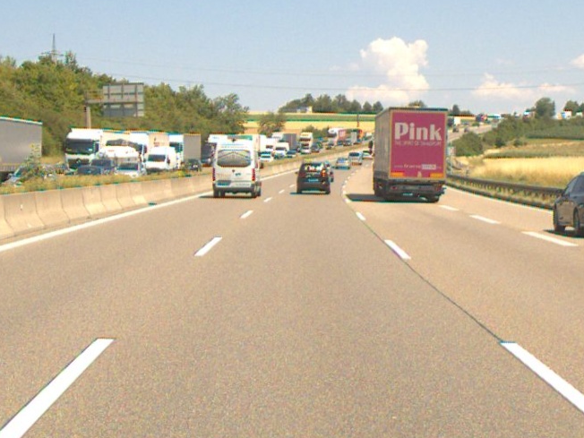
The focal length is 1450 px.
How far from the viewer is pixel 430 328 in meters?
13.9

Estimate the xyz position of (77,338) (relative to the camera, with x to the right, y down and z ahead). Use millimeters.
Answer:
(-1883, 992, 12759)

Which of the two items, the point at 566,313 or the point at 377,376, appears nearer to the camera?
the point at 377,376

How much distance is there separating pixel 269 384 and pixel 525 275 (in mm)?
10828

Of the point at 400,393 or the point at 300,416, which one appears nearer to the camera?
the point at 300,416

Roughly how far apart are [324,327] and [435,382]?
3693mm

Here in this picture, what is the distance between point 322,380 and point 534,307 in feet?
19.9

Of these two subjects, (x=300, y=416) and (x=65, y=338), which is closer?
(x=300, y=416)

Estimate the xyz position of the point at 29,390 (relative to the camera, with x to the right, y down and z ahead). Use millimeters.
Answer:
(-1760, 1093, 9760)

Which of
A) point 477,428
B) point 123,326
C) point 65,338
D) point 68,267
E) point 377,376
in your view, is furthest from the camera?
point 68,267

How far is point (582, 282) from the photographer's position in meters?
19.6

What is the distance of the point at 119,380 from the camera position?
1025 centimetres

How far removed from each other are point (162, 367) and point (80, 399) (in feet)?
4.77

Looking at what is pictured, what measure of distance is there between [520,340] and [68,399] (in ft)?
15.9

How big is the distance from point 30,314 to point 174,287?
137 inches

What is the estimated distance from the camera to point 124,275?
19411 mm

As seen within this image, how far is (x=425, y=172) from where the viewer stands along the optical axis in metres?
62.1

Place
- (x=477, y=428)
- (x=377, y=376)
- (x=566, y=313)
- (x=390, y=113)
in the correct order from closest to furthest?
(x=477, y=428)
(x=377, y=376)
(x=566, y=313)
(x=390, y=113)

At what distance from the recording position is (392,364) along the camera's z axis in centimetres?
1127

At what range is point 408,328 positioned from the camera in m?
13.8

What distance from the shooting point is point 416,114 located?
203 ft

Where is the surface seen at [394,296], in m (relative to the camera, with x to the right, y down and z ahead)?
(1.21, 0.87, 17.05)

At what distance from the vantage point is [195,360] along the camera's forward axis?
37.2 feet
